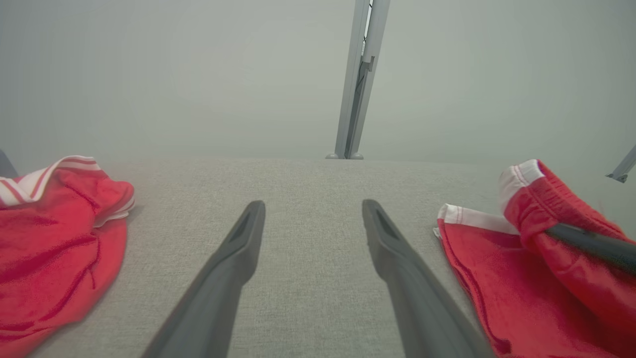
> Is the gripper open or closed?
It is open.
> In this picture, how far from the camera is the surface at x=532, y=288? In cm, please.
Approximately 20.6 cm
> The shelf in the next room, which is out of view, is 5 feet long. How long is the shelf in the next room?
The shelf in the next room is 5 feet long.
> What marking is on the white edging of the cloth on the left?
Red stripes
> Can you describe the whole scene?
Two grey gripper fingers reach over a plain grey surface, with red fabric with white trim lying on the left and on the right. A dark bar-like object is touching the fabric on the right. A metal upright stands in the background against a pale, plain backdrop.
